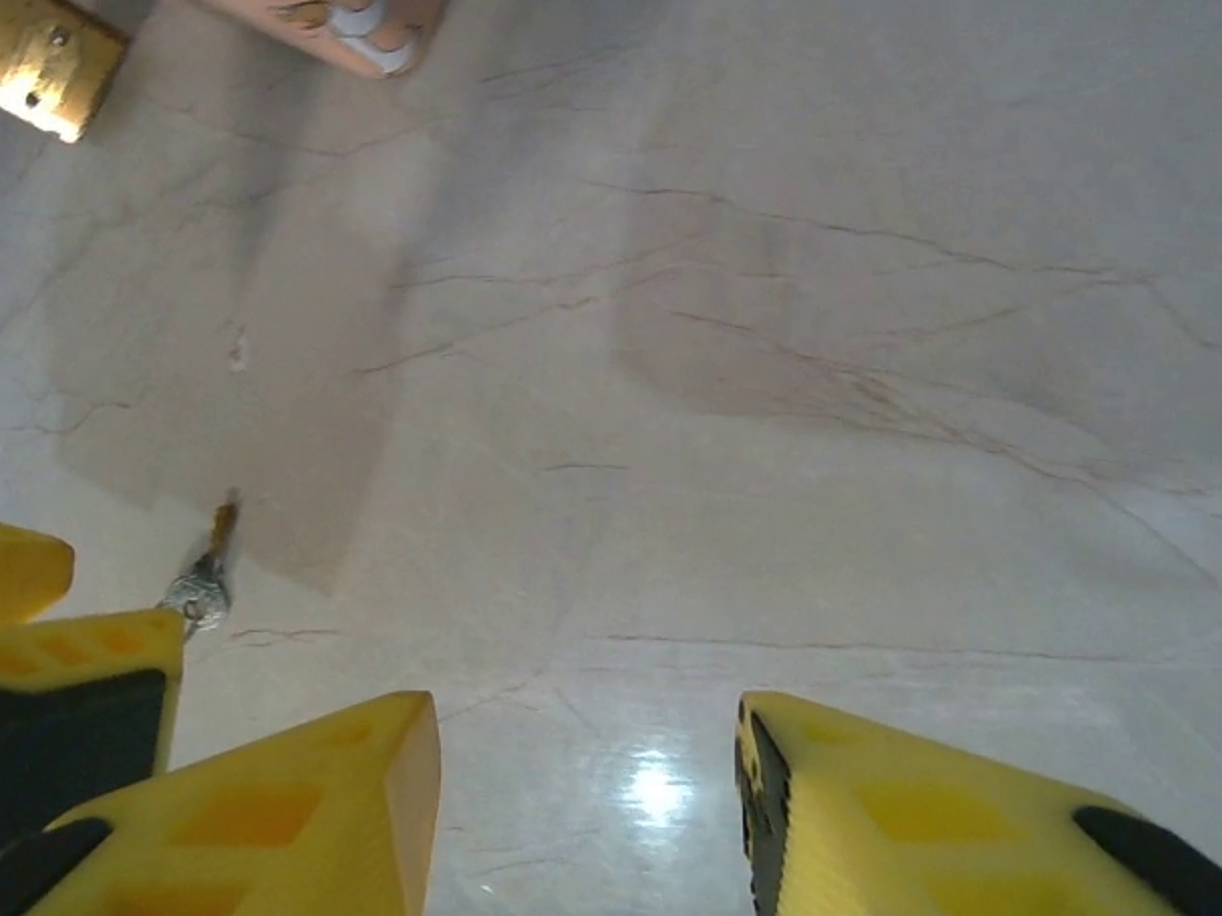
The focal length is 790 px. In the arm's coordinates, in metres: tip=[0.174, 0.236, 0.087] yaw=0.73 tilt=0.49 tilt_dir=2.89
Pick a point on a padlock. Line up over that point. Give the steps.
Padlock: pixel (43, 59)
Where the gripper would land: (687, 582)
Gap right in the picture ≈ -0.144 m
Gap up in the picture ≈ 0.118 m
Picture right, in the arm's axes = (cos(yaw), sin(yaw)) = (cos(0.73), sin(0.73)) = (0.745, 0.667)
Picture up, in the arm's axes = (-sin(yaw), cos(yaw)) = (-0.667, 0.745)
Move = gap right × picture right + gap up × picture up = -0.144 × (0.745, 0.667) + 0.118 × (-0.667, 0.745) = (-0.186, -0.008) m
New position = tip + move = (0.174, 0.236) + (-0.186, -0.008) = (-0.012, 0.228) m
Length of the move = √((-0.186)² + (-0.008)²) = 0.186 m
Already lined up (within 0.02 m)? 0.186 ≥ 0.02, so no
